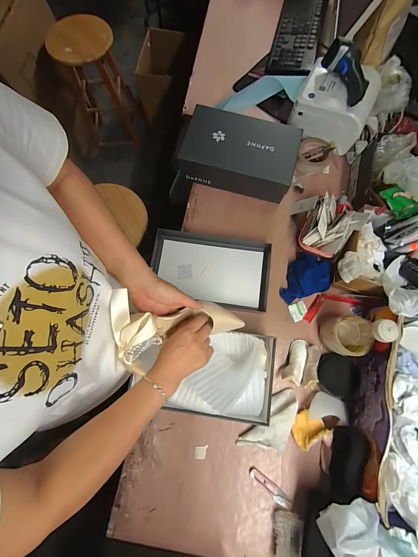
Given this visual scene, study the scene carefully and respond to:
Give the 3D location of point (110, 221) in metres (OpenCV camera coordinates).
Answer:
(-0.157, -0.090, 0.388)

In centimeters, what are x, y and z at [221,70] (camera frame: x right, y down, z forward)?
(6.6, -109.4, 128.3)

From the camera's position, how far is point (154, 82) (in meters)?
1.230

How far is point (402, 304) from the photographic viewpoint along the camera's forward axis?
18.93 inches

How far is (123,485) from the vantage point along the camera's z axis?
20.73 inches

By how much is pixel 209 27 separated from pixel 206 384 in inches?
61.86

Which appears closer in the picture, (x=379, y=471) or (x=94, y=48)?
(x=379, y=471)

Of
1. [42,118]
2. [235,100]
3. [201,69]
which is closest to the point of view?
[42,118]

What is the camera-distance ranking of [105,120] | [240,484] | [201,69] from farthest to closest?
[105,120], [201,69], [240,484]

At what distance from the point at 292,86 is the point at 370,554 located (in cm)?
103.7

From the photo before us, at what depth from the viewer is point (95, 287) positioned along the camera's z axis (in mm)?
316

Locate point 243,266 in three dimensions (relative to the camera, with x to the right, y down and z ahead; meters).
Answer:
(0.094, -0.032, 0.659)

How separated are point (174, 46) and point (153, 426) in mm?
1566

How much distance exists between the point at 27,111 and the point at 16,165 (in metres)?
0.079

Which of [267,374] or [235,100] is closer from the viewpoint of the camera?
[267,374]

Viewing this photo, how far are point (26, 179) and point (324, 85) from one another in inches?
29.64

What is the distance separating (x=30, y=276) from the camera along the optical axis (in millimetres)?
222

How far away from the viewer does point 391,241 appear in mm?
556

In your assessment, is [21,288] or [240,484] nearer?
[21,288]

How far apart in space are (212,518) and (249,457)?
14.1cm

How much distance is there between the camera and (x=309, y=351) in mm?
581

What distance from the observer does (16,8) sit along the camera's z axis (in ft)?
2.979

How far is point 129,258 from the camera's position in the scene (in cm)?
39.9
